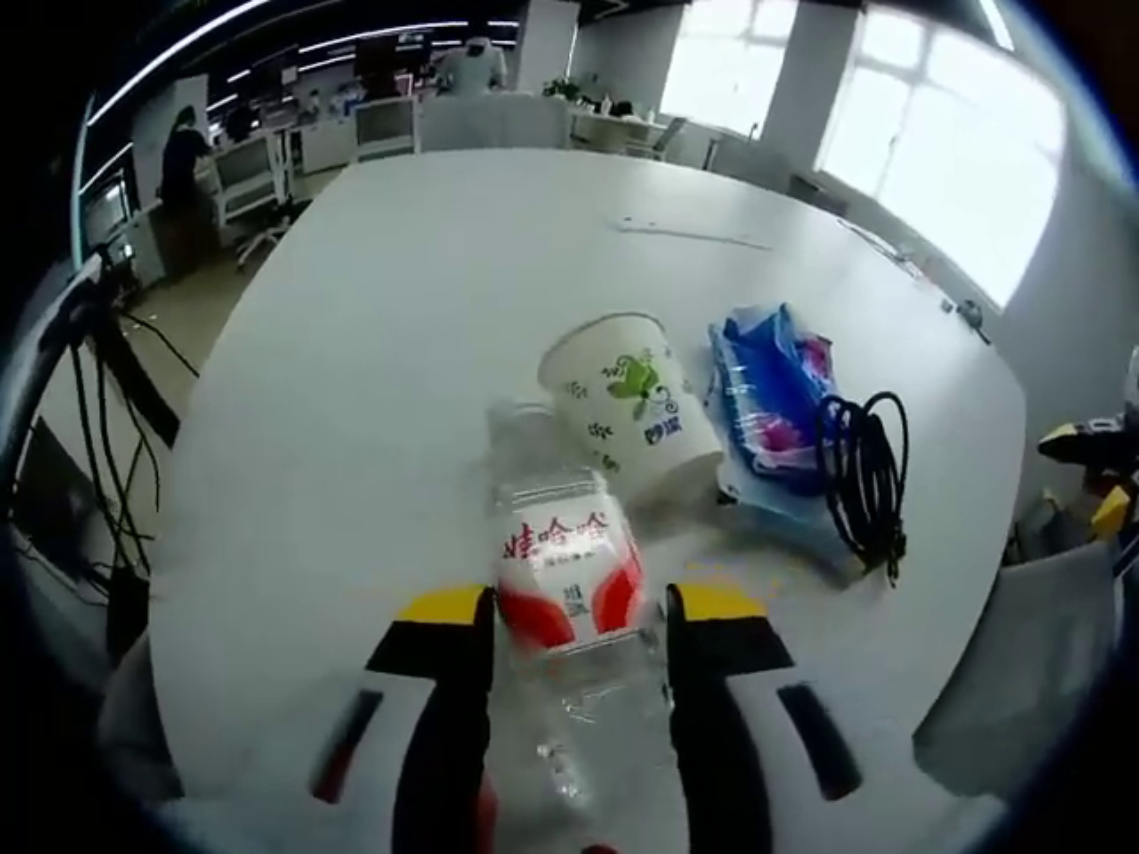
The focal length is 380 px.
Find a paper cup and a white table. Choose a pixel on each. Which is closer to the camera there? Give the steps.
Paper cup: at (623, 406), depth ≈ 16.0 cm
White table: at (356, 356), depth ≈ 22.6 cm
Depths: 16.0 < 22.6
Closer to the camera: paper cup
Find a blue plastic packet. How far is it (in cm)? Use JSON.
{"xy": [771, 401], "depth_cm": 22.2}
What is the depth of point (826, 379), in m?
0.27
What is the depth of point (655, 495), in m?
0.17
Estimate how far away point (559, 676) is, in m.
0.13
